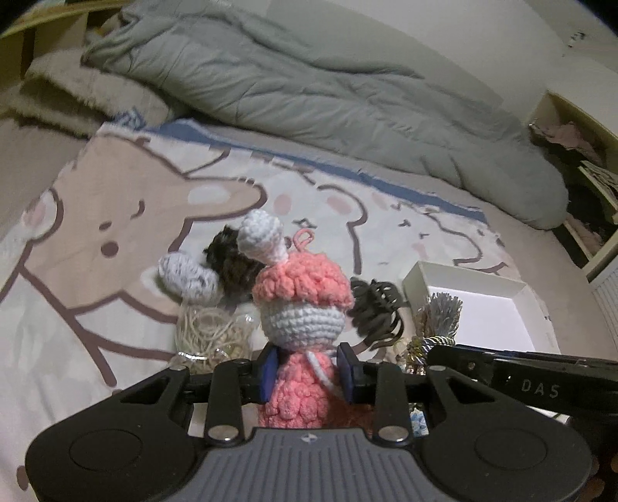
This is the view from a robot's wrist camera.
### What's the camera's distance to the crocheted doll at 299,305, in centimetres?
12.9 centimetres.

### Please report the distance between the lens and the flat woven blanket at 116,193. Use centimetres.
34.6 centimetres.

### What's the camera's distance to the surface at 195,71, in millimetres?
456 millimetres.

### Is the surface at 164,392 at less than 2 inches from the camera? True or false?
False.

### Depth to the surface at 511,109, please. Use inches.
40.1 inches.

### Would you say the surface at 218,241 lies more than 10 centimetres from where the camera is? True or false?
True.

